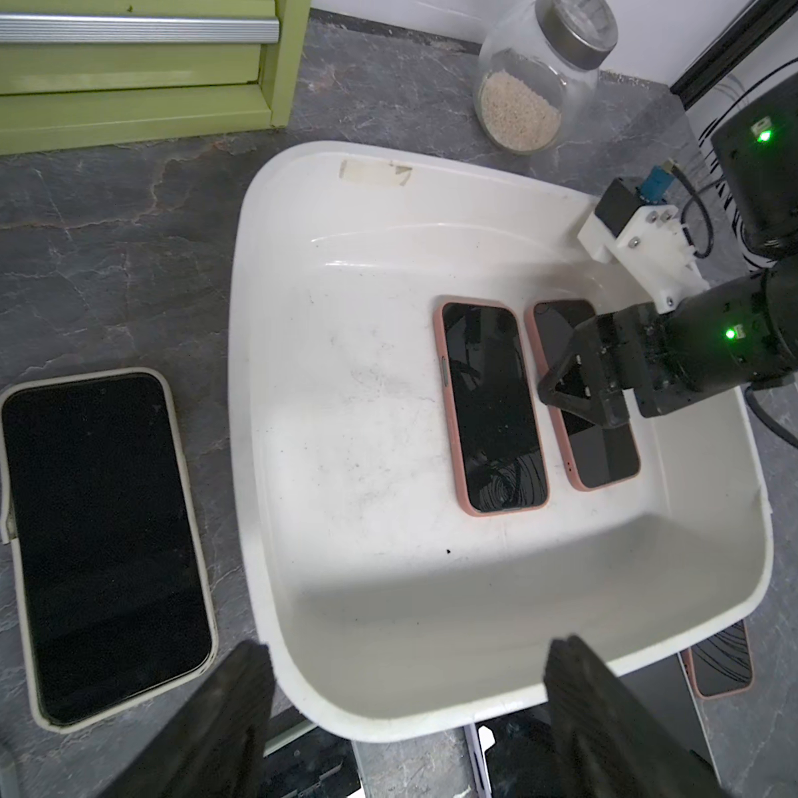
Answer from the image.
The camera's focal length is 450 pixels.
* **the pink-cased phone at [454, 300] side relative to gripper (left/right):** Right.
* **TCP lateral offset to the slim rectangular phone at [99, 533]:** Left: 6 inches.
* **the pink-cased phone at [454, 300] forward offset from fingertips along the gripper's pointing direction:** 11 inches.
* **the slim rectangular phone at [99, 533] forward offset from fingertips along the gripper's pointing direction:** 4 inches.
